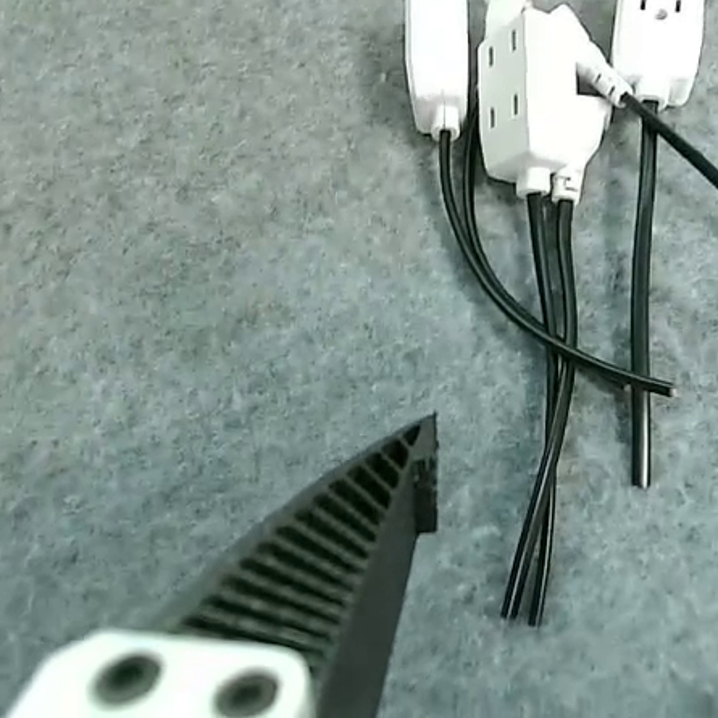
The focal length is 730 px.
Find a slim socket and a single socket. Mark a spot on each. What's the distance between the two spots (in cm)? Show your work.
Slim socket: pixel (436, 44), depth: about 23.8 cm
Single socket: pixel (660, 28), depth: about 24.6 cm
Gap across the image: about 7.6 cm
Depth gap = 24.6 - 23.8 = 0.8 cm
Total distance = sqrt(gap across the image^2 + depth gap^2) = sqrt(7.6^2 + 0.8^2) = 7.6 cm
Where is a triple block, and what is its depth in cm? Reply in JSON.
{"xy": [534, 92], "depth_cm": 22.2}
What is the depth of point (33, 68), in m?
0.285
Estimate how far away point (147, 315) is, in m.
0.238
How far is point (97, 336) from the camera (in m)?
0.236
